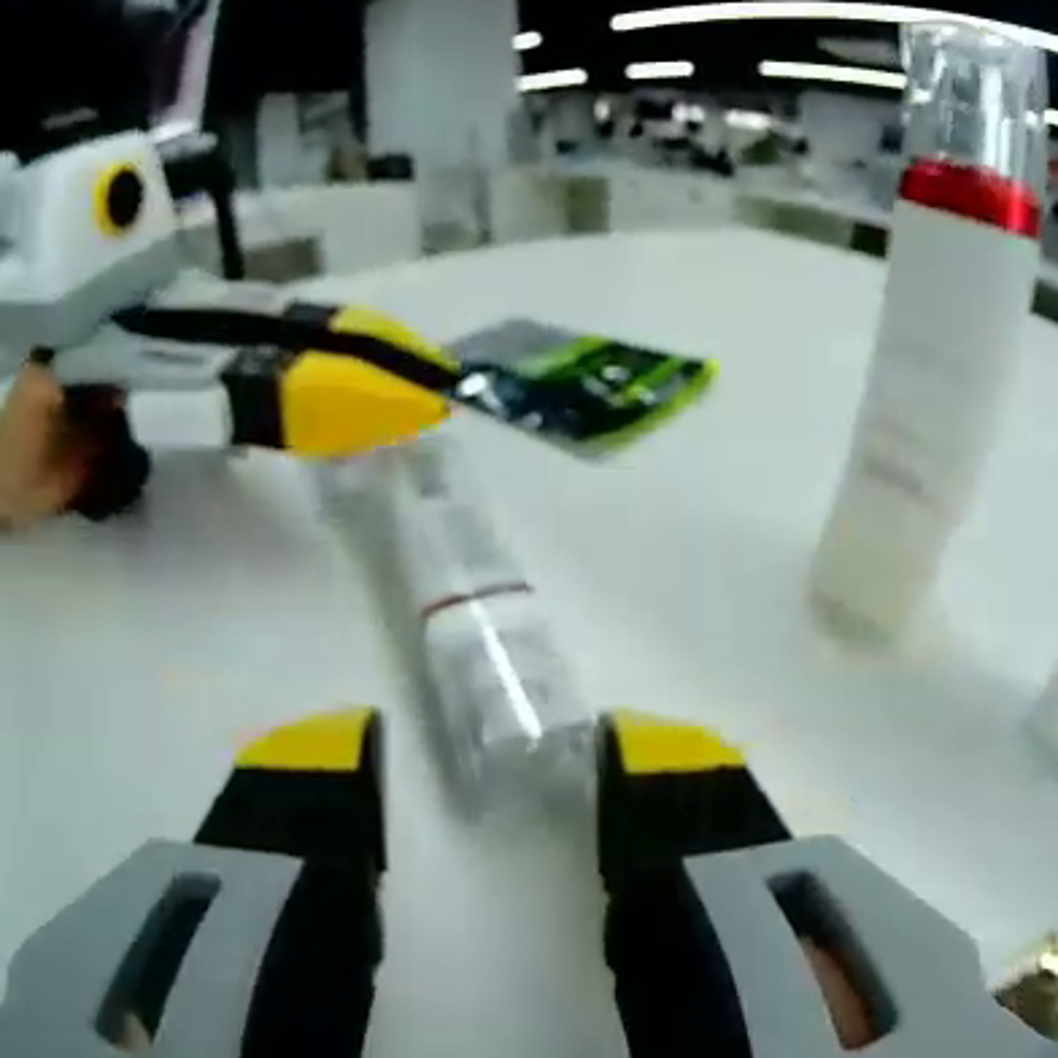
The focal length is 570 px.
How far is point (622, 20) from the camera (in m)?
3.553
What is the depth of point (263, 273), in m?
1.689
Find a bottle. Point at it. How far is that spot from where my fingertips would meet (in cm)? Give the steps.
Where the fingertips would meet: at (546, 702), depth ≈ 12.8 cm
Bottle: at (514, 721), depth ≈ 10.2 cm
Forward = object depth - fingertip depth = 10.2 - 12.8 = -2.6 cm
Right of the fingertips ≈ -0.8 cm
Down from the fingertips ≈ -0.7 cm
Straight-line distance = sqrt(forward^2 + right^2 + down^2) = sqrt((-2.6)^2 + (-0.8)^2 + (-0.7)^2) = 2.8 cm
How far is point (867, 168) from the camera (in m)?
3.500
